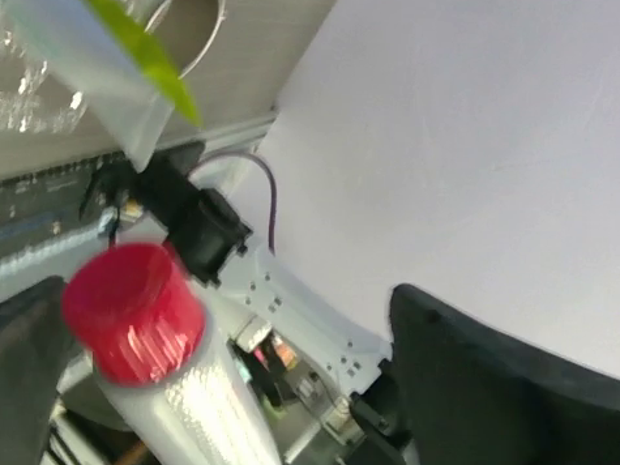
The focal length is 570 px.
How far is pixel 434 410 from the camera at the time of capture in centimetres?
11.5

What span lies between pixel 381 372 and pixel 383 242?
30.7 cm

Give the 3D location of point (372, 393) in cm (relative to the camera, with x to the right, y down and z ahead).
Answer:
(6.2, 16.5, 59.5)

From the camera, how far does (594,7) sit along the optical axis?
2.230 ft

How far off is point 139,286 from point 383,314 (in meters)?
0.813

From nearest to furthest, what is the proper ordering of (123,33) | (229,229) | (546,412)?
(546,412) < (123,33) < (229,229)

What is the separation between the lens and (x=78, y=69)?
0.720 feet

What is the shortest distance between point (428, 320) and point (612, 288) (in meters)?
0.746

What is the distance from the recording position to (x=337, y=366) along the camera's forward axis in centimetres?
59.7

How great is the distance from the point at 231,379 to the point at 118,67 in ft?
0.453

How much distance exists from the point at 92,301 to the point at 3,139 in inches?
13.57

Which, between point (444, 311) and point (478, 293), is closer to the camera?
point (444, 311)

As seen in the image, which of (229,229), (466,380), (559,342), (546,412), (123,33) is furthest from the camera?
(559,342)

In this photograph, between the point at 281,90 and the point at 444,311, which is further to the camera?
the point at 281,90

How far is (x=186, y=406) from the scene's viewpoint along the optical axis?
130 millimetres

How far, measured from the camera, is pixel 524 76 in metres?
0.729

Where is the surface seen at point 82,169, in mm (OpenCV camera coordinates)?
(-220, -61, 522)

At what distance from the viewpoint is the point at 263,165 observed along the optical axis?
2.973 ft

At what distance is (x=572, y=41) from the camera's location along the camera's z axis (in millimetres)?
698

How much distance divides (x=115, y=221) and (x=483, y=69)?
0.500m

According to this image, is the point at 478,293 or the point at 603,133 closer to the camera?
the point at 603,133

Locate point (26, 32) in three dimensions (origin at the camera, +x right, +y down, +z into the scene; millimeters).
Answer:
(-117, -83, 218)

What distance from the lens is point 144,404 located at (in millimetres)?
126
